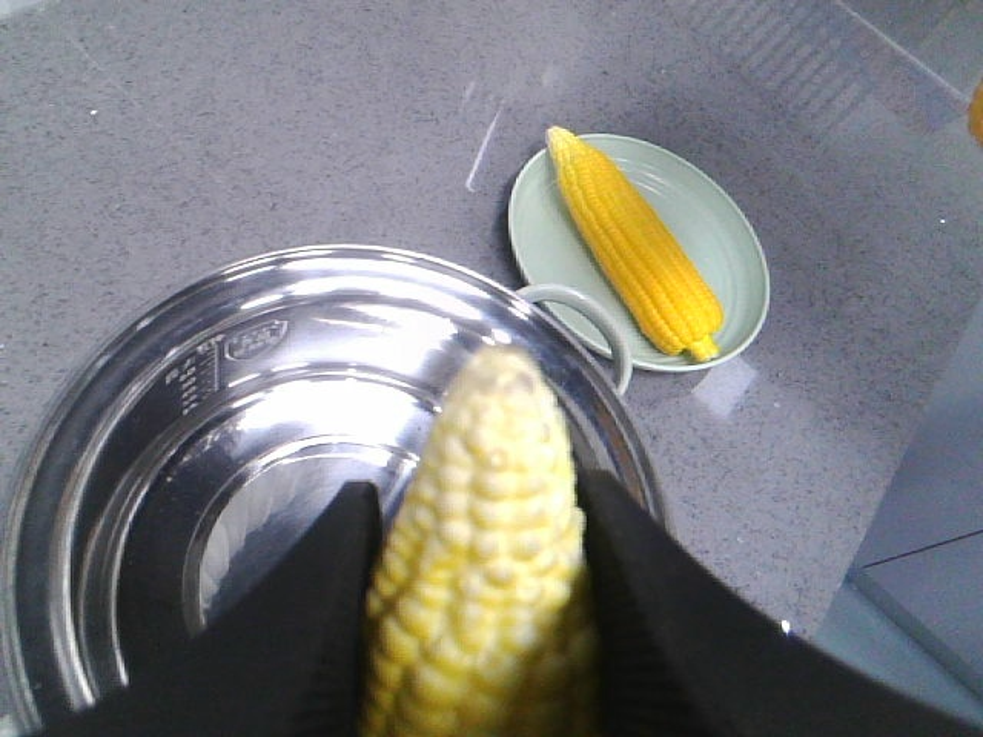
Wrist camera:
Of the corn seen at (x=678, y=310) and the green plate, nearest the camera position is the corn.
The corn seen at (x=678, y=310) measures 4.8 centimetres across.
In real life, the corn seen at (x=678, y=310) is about 19.2 centimetres long.
